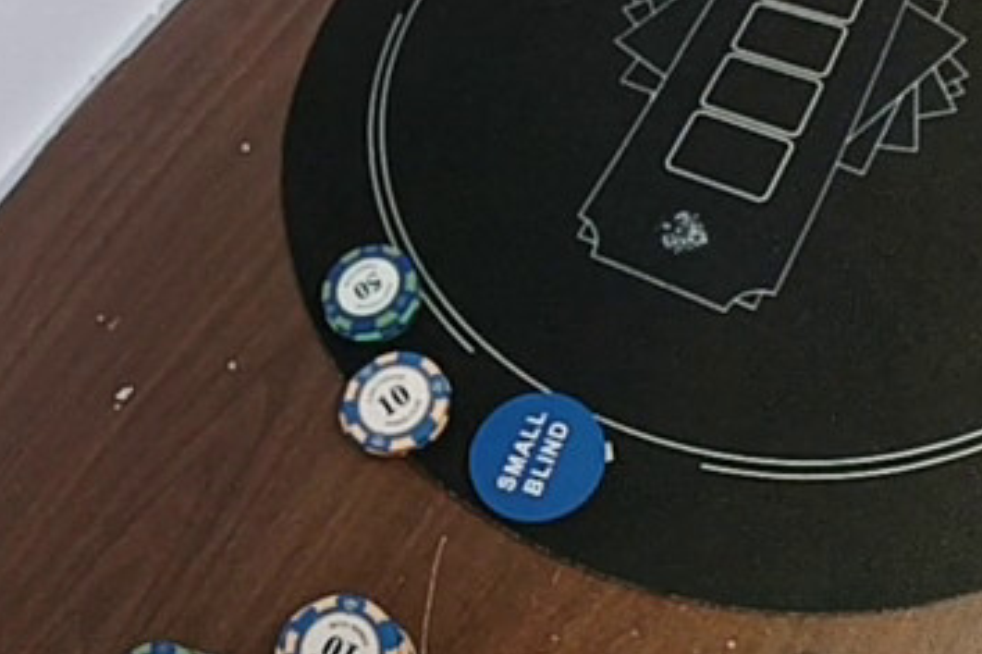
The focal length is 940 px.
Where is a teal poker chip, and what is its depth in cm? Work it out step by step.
Location: (373, 284)
Edge pixels: (323, 293), (417, 293)
Size in the image = 417 - 323 = 94 px
Physical size ≈ 3.9 cm
Depth = focal length × physical size / size in the image = 940 × 3.9 / 94 = 39.0 cm
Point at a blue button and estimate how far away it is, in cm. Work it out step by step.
Location: (539, 455)
Edge pixels: (470, 458), (606, 458)
Size in the image = 606 - 470 = 136 px
Physical size ≈ 4.8 cm
Depth = focal length × physical size / size in the image = 940 × 4.8 / 136 = 33.2 cm
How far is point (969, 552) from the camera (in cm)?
24.4
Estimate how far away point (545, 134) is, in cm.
39.9
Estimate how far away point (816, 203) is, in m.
0.333
